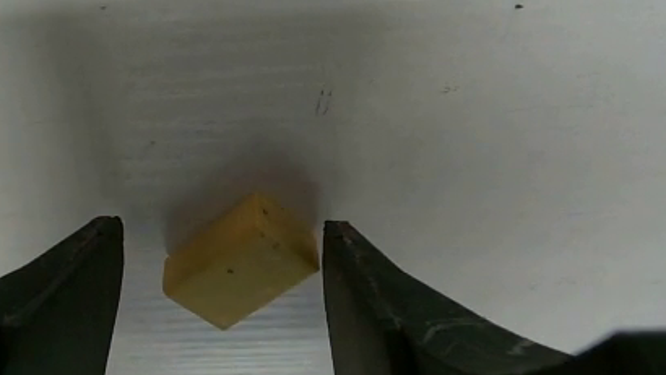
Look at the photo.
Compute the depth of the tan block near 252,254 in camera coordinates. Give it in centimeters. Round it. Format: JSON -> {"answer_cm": 15}
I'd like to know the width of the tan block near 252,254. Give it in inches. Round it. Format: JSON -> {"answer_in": 1}
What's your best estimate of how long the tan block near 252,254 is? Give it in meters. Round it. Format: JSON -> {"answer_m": 0.04}
